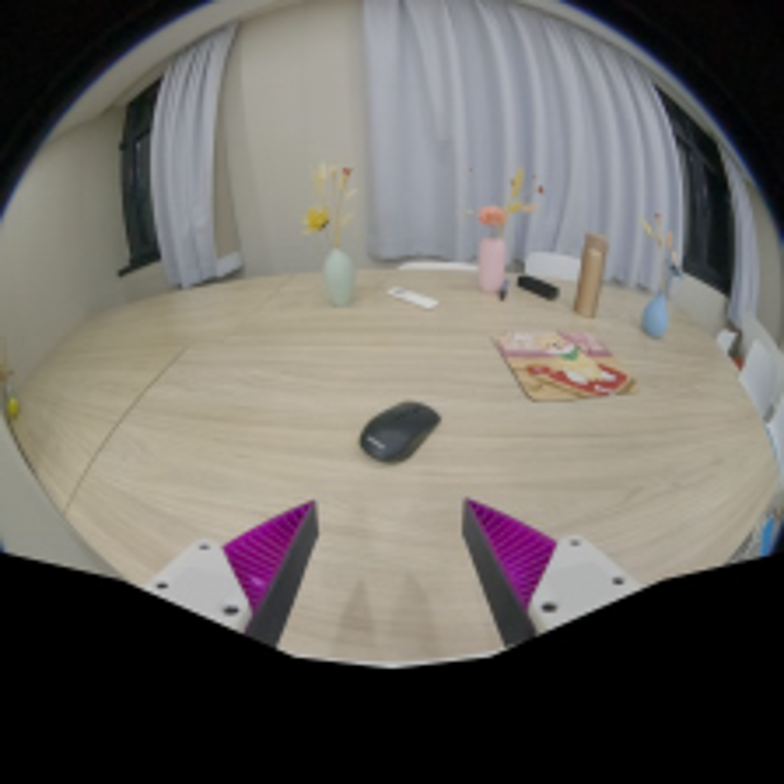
(1) Is the pink bottle at x=491, y=250's center x pixel coordinate greater than the pale green vase at x=337, y=271's?
Solution: Yes
(2) If the gripper were directly over the pink bottle at x=491, y=250 but should be over the pale green vase at x=337, y=271, which way should it shift to correct the error, right or left?
Solution: Left
(3) To focus on the dark grey mouse at x=397, y=435 instead of the pale green vase at x=337, y=271, should a photographer set the lens nearer or farther?
Solution: Nearer
